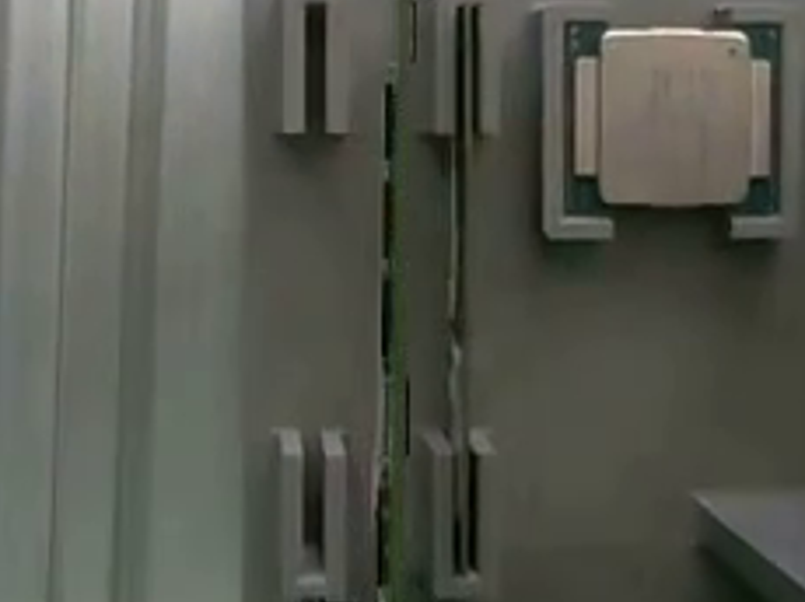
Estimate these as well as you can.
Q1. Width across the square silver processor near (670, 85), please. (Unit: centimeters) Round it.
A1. About 4 cm across.

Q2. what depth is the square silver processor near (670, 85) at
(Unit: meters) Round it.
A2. Roughly 0.34 m from the viewpoint.

